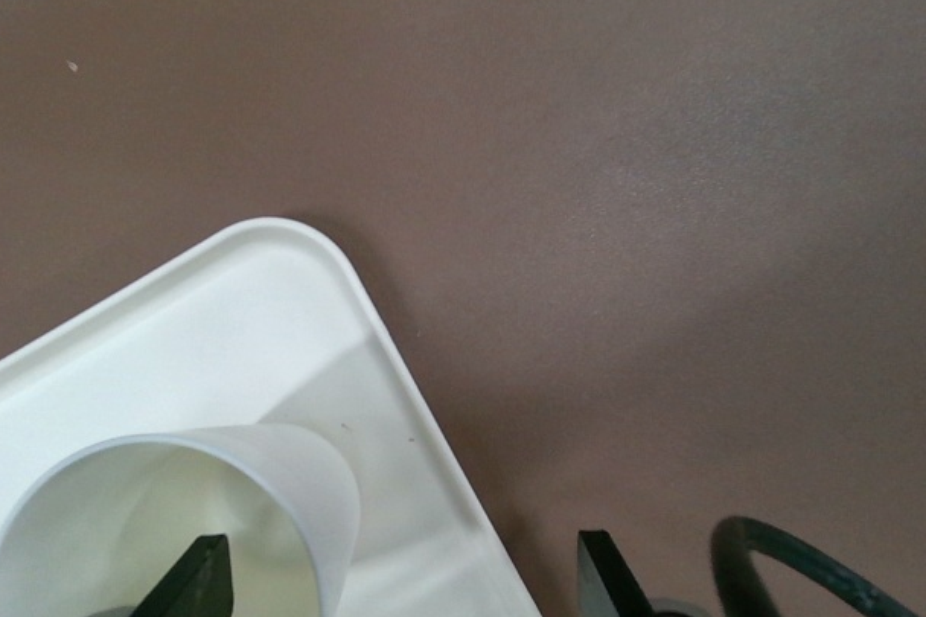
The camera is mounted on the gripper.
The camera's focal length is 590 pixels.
What left-right shift would put the TCP in line with the tray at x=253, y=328, in centimetres? 5.6 centimeters to the left
How should I move, left or right, to get my gripper in line with the cup? left
The tray: how far in front of the fingers, along the direction the hand points, in centimetres? 5.2 centimeters
How much more forward travel do the fingers need to be level with the cup, in centimetres? 0.5 centimeters
